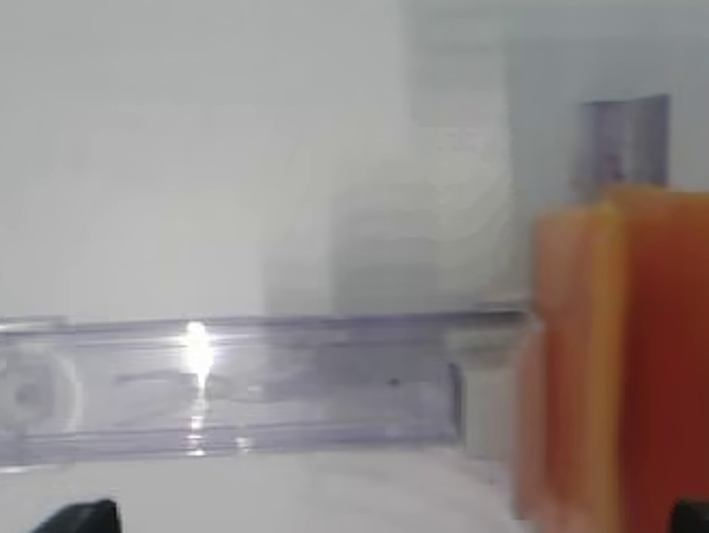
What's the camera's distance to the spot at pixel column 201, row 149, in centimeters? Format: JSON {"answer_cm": 26.3}
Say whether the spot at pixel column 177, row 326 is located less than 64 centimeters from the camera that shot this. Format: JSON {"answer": true}
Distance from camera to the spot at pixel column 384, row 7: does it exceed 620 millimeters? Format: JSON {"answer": false}
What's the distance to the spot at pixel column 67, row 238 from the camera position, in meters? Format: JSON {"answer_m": 0.266}
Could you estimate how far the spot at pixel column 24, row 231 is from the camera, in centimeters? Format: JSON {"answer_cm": 26.6}
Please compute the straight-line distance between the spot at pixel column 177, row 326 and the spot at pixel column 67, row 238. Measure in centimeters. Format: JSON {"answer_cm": 3.5}
